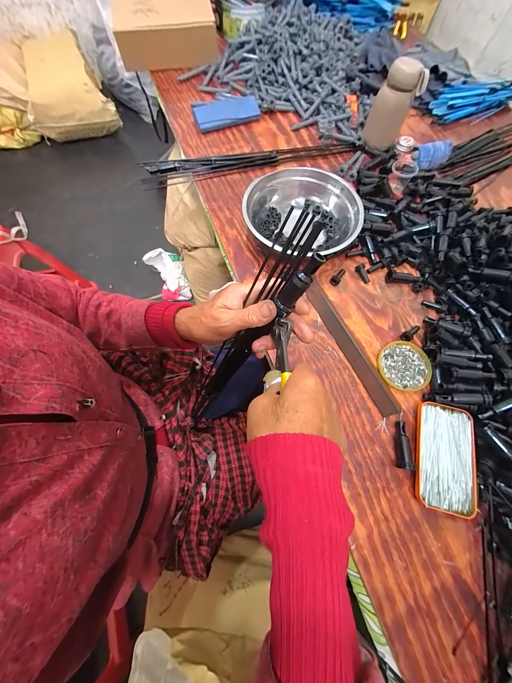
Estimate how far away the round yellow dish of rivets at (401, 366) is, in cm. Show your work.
Edge pixels: (377, 366), (431, 366)
Actual size: about 9.1 cm
Size in pixels = 431 - 377 = 54 px
Focal length: about 240 px
Depth = focal length * actual size / size in pixels = 240 * 9.1 / 54 = 40.4 cm
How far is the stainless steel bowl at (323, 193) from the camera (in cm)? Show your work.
Edge pixels: (242, 211), (363, 211)
Actual size: about 24.3 cm
Size in pixels = 363 - 242 = 121 px
Depth = focal length * actual size / size in pixels = 240 * 24.3 / 121 = 48.2 cm
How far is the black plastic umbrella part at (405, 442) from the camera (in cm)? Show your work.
Edge pixels: (397, 420), (406, 470)
Actual size: about 7.5 cm
Size in pixels = sqrt((406 - 397)^2 + (470 - 420)^2) = 51 px
Depth = focal length * actual size / size in pixels = 240 * 7.5 / 51 = 35.3 cm
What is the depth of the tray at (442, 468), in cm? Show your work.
Edge pixels: (446, 406), (446, 513)
Actual size: about 15.9 cm
Size in pixels = 513 - 406 = 107 px
Depth = focal length * actual size / size in pixels = 240 * 15.9 / 107 = 35.7 cm
